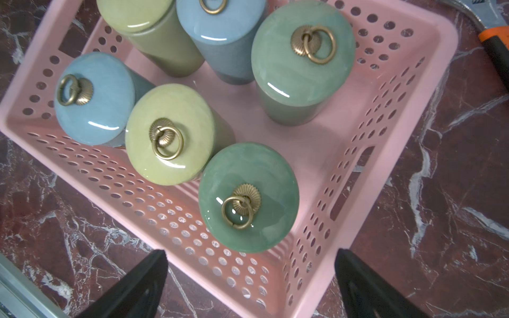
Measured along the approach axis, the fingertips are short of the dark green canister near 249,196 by 0.038 m.
